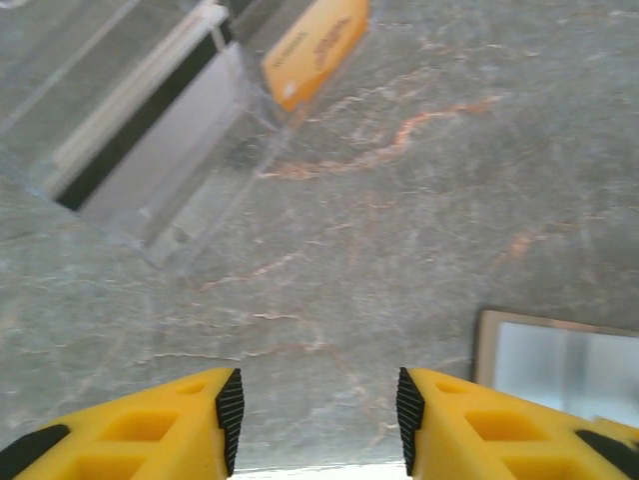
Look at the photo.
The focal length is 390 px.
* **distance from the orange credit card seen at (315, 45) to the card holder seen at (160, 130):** 0.094 metres
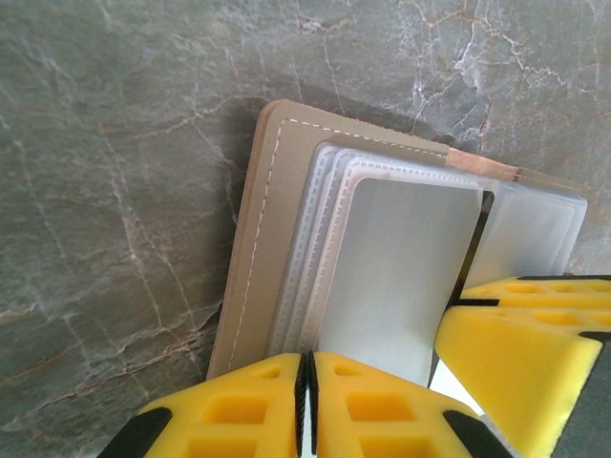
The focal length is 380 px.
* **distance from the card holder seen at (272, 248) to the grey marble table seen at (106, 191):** 0.035 metres
